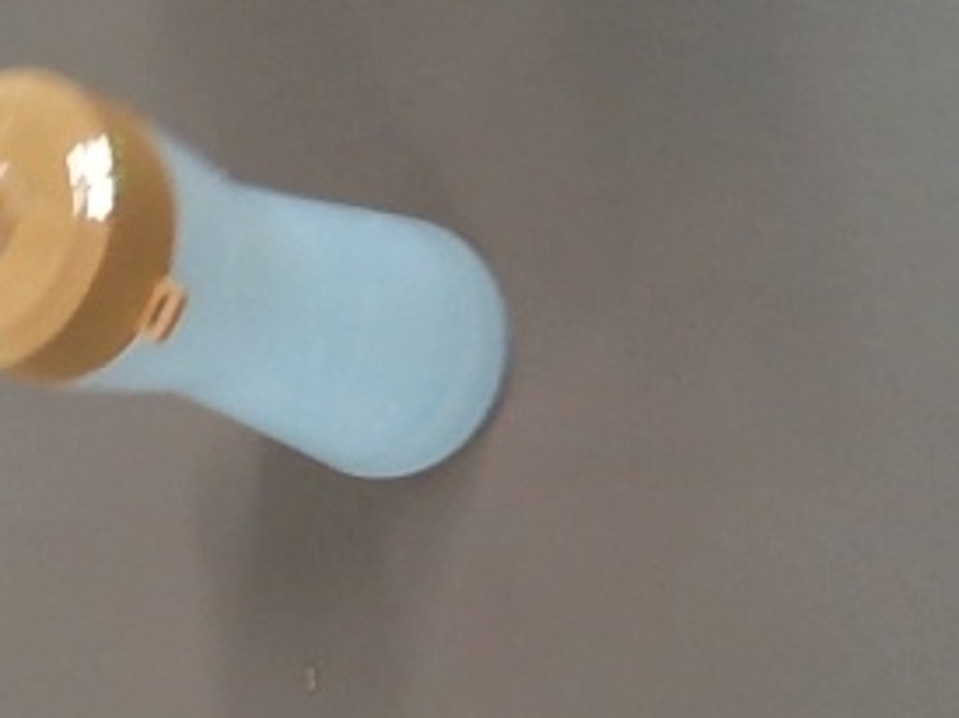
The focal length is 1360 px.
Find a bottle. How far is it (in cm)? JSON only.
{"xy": [71, 246], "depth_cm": 21.8}
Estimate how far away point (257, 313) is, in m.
0.254
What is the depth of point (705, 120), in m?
0.334
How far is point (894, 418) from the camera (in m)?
0.306
